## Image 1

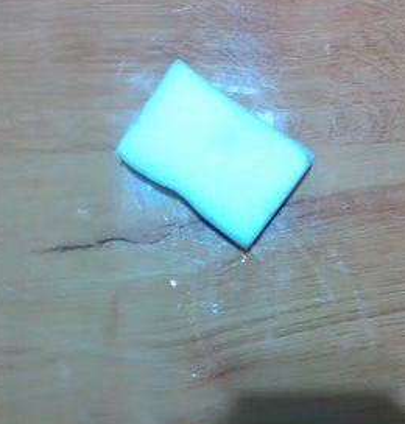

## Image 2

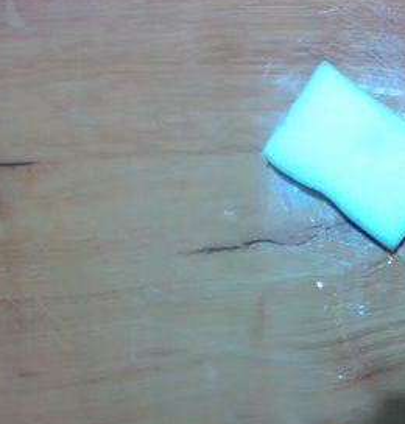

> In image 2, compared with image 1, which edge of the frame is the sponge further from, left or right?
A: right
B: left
B: left
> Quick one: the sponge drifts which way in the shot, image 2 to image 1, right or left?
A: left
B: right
A: left
